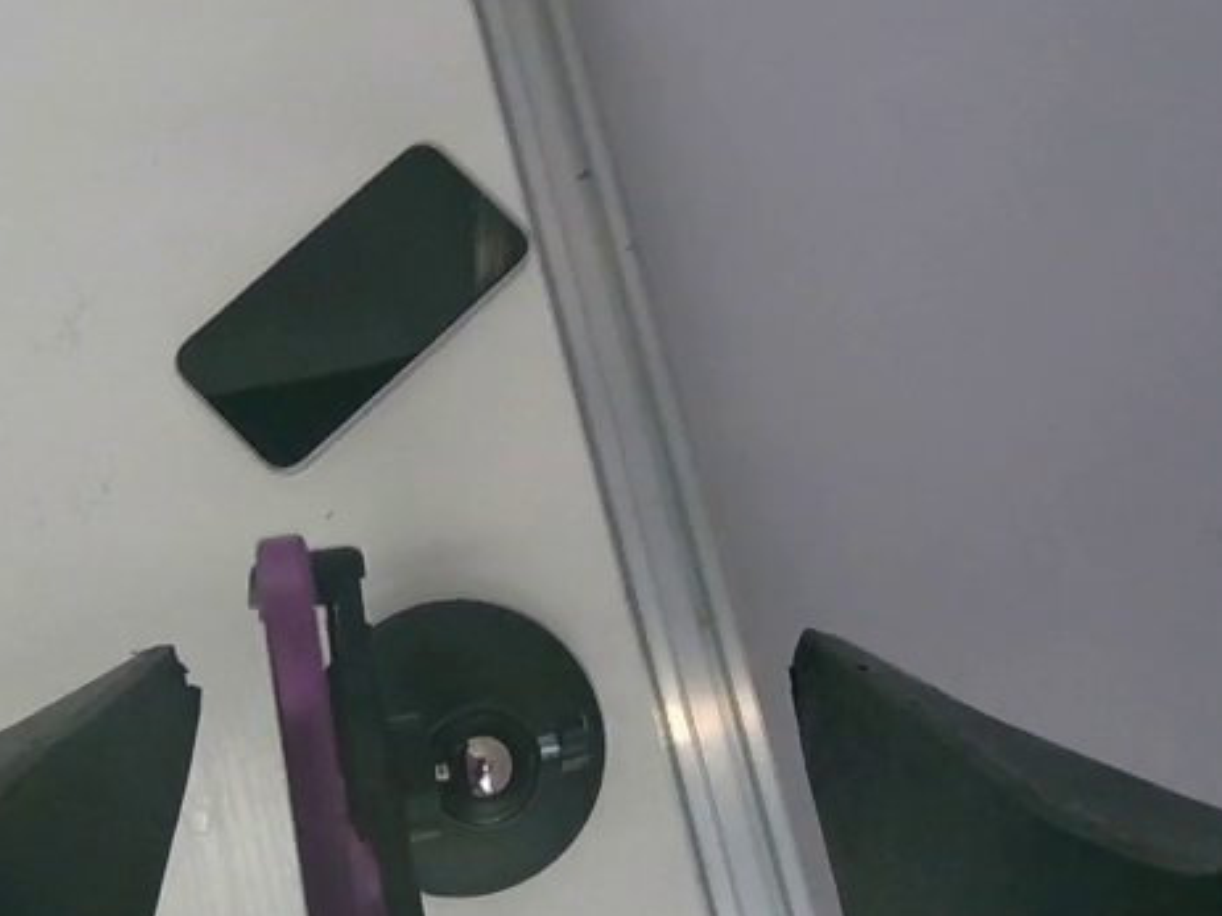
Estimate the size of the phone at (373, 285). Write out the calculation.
Physical size ≈ 14.3 cm
Edge pixels: (225, 422), (478, 190)
Size in pixels = √((478 − 225)² + (422 − 190)²) = 343 px
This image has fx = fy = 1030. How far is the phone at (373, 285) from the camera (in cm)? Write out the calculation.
Depth = focal length × physical size ÷ size in pixels = 1030 × 14.3 ÷ 343 = 42.9 cm
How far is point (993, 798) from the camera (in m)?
0.089
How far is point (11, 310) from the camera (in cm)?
41.6
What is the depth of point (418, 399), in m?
0.422
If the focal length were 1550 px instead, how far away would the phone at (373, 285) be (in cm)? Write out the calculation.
Depth = focal length × physical size ÷ size in pixels = 1550 × 14.3 ÷ 343 = 64.6 cm
